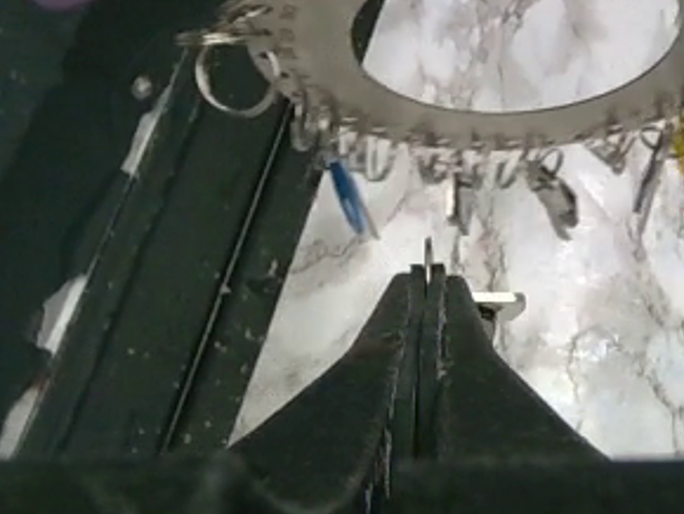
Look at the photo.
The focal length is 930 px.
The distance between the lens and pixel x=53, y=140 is 50.2 cm.
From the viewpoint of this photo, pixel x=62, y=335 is 46.6 cm away.
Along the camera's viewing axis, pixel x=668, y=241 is 47.3 cm out.
